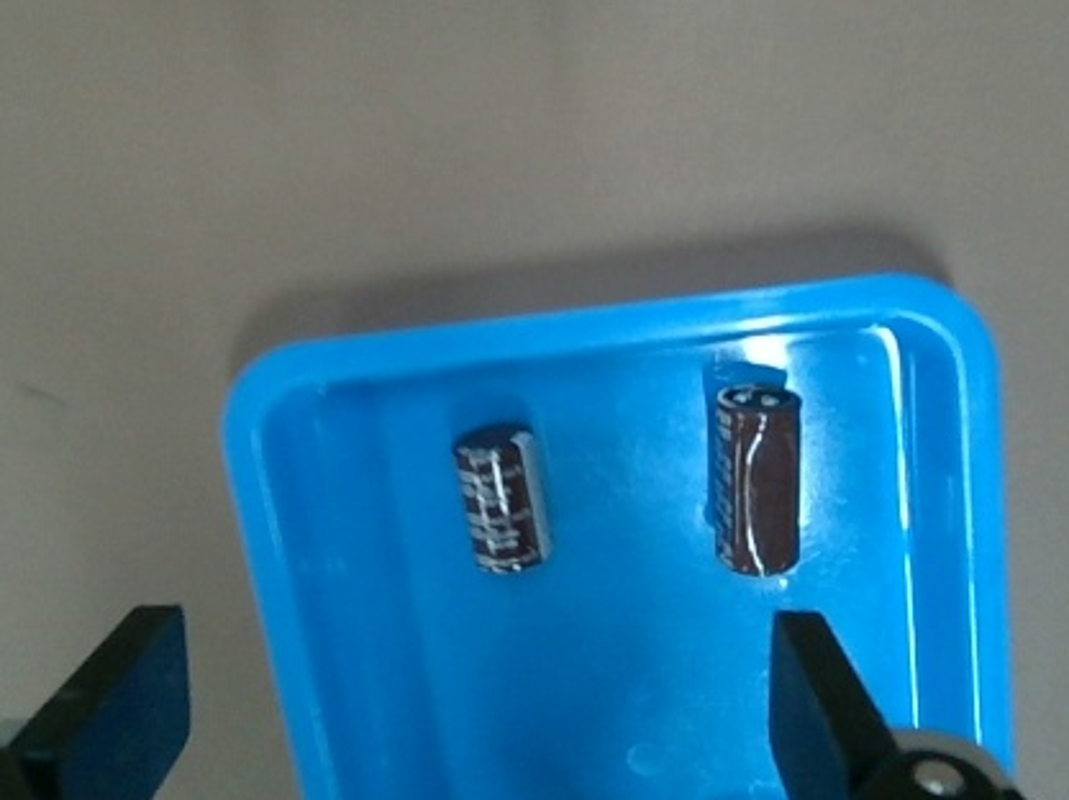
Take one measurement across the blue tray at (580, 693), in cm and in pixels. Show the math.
Physical size ≈ 26.1 cm
Edge pixels: (270, 641), (1003, 556)
Apparent size = √((1003 − 270)² + (641 − 556)²) = 738 px
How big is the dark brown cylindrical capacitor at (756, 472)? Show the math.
Physical size ≈ 6.7 cm
Edge pixels: (755, 575), (758, 385)
Apparent size = √((758 − 755)² + (575 − 385)²) = 190 px
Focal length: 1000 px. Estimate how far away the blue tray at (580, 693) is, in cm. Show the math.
Depth = focal length × physical size / apparent size = 1000 × 26.1 / 738 = 35.4 cm
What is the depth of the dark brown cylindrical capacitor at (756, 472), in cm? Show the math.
Depth = focal length × physical size / apparent size = 1000 × 6.7 / 190 = 35.3 cm
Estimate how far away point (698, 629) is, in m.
0.383
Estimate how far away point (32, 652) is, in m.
0.407
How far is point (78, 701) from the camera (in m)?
0.121
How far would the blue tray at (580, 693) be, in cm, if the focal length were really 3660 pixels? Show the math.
Depth = focal length × physical size / apparent size = 3660 × 26.1 / 738 = 129.4 cm
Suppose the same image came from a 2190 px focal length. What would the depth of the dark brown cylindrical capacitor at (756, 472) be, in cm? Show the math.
Depth = focal length × physical size / apparent size = 2190 × 6.7 / 190 = 77.2 cm
